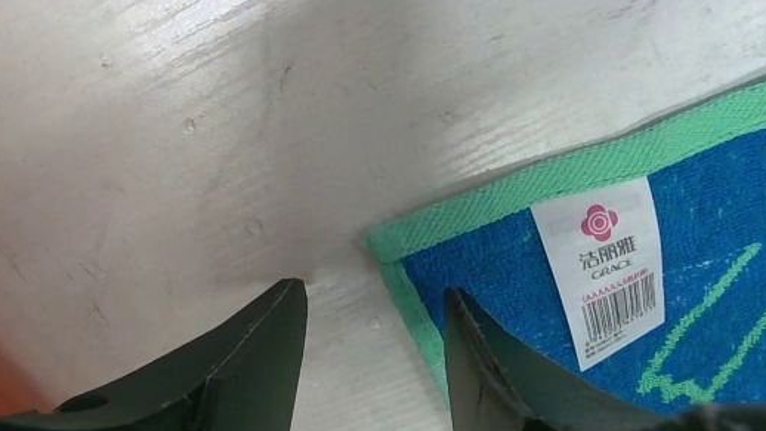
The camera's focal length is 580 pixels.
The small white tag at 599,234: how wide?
Around 1.2 in

